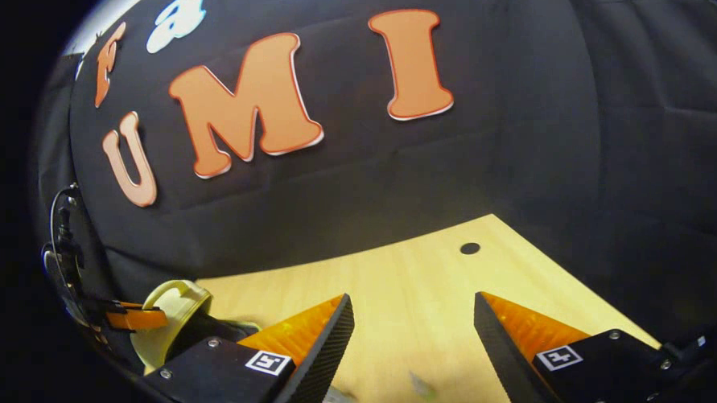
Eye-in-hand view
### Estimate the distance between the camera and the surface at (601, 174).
17.4in.

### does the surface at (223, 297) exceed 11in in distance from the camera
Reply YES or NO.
YES.

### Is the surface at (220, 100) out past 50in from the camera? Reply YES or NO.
NO.

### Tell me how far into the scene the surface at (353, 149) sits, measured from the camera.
22.9in.

